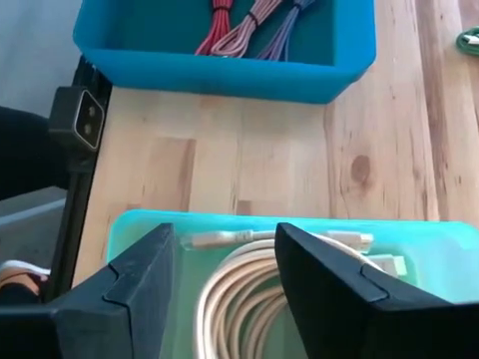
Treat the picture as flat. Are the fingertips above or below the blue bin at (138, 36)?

Below

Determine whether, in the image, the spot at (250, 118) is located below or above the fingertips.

Above

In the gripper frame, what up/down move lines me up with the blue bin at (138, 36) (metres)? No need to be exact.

Up 0.08 m

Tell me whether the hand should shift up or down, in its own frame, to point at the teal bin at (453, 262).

Down

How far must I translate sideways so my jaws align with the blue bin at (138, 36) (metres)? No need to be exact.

Left 0.08 m

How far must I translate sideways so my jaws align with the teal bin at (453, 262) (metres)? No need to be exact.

Right 0.19 m

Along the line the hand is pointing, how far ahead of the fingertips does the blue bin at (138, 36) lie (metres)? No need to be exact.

0.30 m

